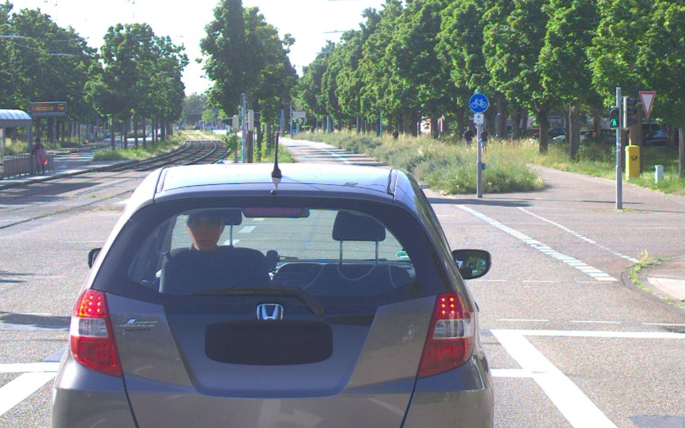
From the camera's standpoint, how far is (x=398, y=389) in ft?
19.5

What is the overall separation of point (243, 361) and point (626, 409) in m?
5.22

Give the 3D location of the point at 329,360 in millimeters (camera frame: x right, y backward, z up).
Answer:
(-46, -5971, -517)

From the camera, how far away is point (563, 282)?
21.3m

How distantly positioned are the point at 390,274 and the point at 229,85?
5032cm

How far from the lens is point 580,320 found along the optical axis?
659 inches

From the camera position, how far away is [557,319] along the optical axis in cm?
1669

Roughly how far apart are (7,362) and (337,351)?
7.32 metres

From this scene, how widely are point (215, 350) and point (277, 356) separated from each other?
222 millimetres

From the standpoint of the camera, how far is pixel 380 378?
592cm

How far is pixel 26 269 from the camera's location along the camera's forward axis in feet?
77.0

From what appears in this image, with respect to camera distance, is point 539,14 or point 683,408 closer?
point 683,408

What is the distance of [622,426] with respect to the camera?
32.7ft

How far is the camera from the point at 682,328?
16390 mm

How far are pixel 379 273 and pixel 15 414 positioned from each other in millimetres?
3582

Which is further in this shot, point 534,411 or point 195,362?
point 534,411

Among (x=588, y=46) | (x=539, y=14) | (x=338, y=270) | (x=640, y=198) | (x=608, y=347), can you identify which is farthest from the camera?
(x=539, y=14)

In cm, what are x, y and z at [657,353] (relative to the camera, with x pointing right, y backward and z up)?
(261, -1390, -115)

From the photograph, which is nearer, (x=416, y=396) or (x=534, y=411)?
(x=416, y=396)

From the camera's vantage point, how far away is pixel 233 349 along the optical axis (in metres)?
5.90

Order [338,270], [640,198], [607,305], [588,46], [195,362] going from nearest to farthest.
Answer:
[195,362], [338,270], [607,305], [640,198], [588,46]

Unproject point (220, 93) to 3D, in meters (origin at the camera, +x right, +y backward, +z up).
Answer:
(-4.16, -57.54, 4.10)

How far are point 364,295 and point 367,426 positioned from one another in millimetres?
1493
